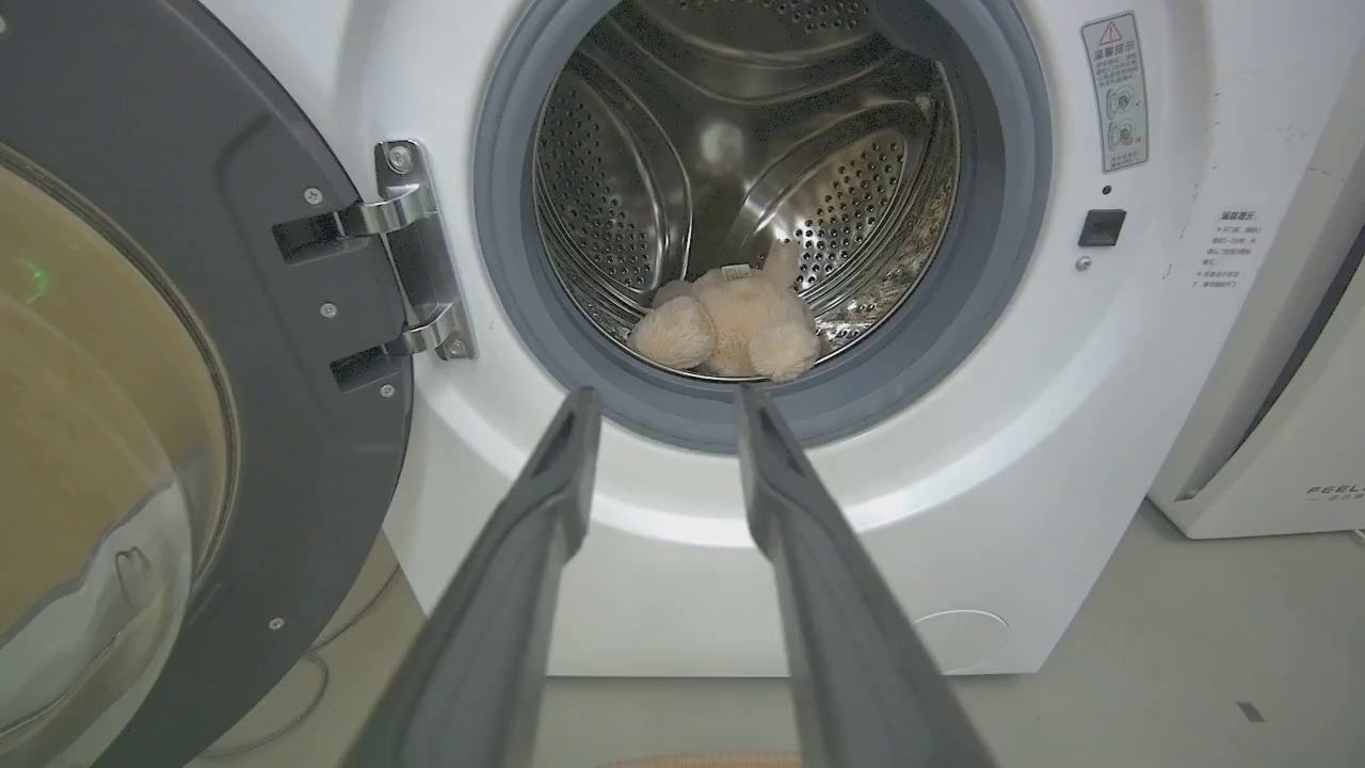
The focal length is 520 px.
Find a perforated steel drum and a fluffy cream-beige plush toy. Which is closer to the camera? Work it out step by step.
Perforated steel drum: pixel (751, 129), depth ≈ 64.2 cm
Fluffy cream-beige plush toy: pixel (727, 326), depth ≈ 49.8 cm
Compare the depths: 49.8 < 64.2
Closer to the camera: fluffy cream-beige plush toy
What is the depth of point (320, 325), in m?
0.273
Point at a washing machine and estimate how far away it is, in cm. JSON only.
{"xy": [363, 204], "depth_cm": 28.5}
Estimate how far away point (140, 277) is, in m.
0.208
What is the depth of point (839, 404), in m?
0.387
